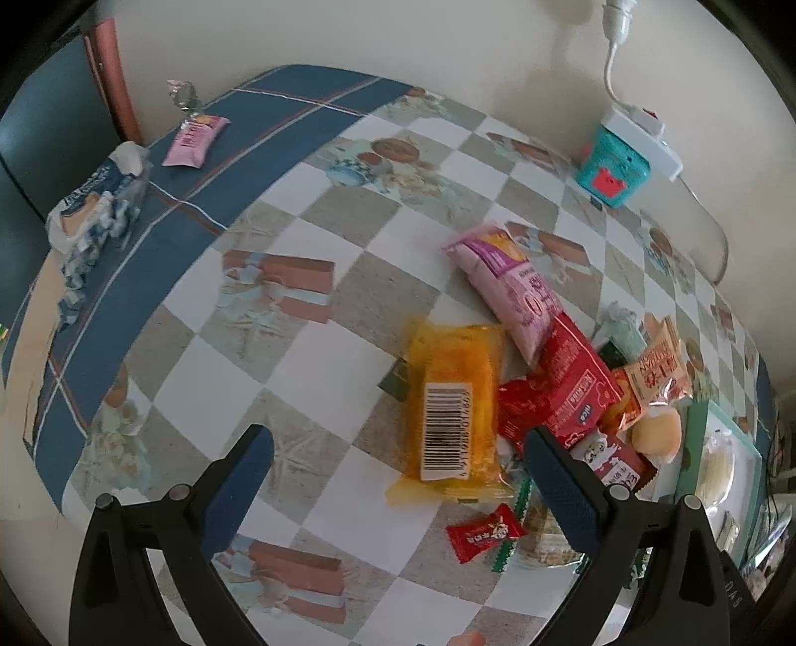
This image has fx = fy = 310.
Operator: Rotate the picture 90 degrees clockwise. Does the yellow packet at (451, 364) end up above or below the pink packet at (194, 137)?
Robot: below
Operator: If the pink packet at (194, 137) and the yellow packet at (451, 364) swapped places, would the pink packet at (194, 137) end up farther left in the picture?
Robot: no
Operator: Suppose the gripper picks items starting from the bottom of the frame and working up. Which of the yellow packet at (451, 364) or the pink packet at (194, 137) does it pick first?
Robot: the yellow packet
Operator: Suppose the gripper picks items starting from the bottom of the frame and working up. Which of the pink packet at (194, 137) or the yellow packet at (451, 364) does it pick second?
Robot: the pink packet
